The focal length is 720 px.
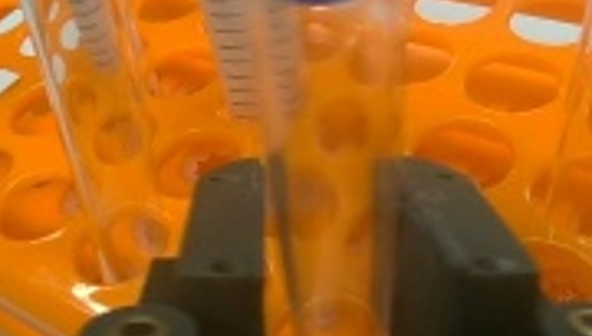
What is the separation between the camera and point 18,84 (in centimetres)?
17.1

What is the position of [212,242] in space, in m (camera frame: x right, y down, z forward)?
(-0.009, 0.008, 0.080)

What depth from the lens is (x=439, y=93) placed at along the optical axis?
145mm

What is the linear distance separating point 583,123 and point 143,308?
7.5 centimetres

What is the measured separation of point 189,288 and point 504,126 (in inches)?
3.17

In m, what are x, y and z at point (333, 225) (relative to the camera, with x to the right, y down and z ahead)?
(0.004, 0.006, 0.078)

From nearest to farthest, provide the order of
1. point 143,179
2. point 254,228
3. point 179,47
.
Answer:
point 254,228
point 143,179
point 179,47

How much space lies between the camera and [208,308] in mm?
74

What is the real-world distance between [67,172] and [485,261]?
0.317 ft

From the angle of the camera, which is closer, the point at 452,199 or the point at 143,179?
the point at 452,199

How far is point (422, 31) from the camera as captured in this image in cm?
16.0

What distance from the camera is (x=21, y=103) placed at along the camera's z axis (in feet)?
0.541

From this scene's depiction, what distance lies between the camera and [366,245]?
0.081m

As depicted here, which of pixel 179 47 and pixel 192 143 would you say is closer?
pixel 192 143

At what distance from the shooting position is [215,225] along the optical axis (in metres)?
0.084

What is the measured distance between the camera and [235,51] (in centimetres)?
14.0

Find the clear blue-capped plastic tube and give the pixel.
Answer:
(327, 130)
